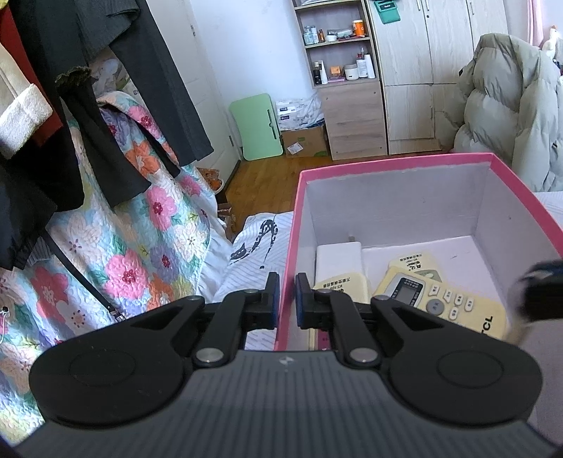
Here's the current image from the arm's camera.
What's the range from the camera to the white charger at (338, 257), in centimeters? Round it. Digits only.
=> 26
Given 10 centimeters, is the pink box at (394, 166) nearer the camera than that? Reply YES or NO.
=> NO
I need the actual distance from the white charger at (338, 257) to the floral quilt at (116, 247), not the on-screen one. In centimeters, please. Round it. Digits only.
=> 63
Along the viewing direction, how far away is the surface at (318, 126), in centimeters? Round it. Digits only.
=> 201
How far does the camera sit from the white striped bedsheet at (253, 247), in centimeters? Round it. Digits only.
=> 34
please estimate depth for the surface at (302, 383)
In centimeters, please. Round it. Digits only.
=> 5
